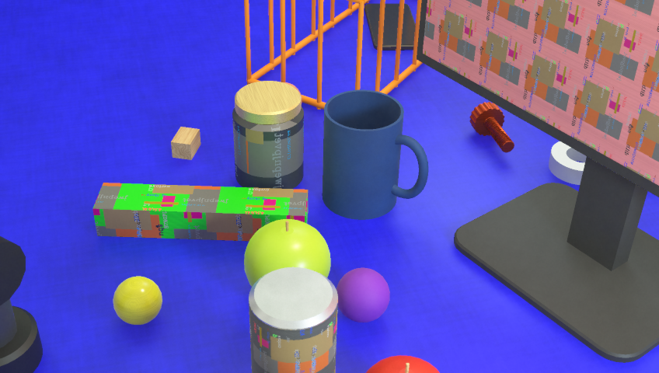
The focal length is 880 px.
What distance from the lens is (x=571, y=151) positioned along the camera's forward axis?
100.9 cm

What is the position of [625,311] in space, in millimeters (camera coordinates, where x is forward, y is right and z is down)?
(803, 270, 114)

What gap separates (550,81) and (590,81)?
45 millimetres

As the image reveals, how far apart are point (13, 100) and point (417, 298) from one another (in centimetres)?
58.8

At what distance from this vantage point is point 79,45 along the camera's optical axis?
1.223 m

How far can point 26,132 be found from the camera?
1.041 meters

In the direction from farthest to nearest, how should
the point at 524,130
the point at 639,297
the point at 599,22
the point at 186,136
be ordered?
1. the point at 524,130
2. the point at 186,136
3. the point at 639,297
4. the point at 599,22

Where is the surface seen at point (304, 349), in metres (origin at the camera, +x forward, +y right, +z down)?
(0.640, -0.018, 0.118)

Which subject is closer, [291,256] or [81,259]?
[291,256]

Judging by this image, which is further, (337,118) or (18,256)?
(337,118)

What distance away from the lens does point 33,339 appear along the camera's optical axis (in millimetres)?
730

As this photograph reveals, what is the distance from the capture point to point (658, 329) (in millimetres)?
786

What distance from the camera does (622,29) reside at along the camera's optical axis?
2.390 feet

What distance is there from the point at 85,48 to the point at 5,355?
607 millimetres

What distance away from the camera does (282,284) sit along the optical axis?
658 millimetres

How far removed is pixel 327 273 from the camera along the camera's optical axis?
0.798 m

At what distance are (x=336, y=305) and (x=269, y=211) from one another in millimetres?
239
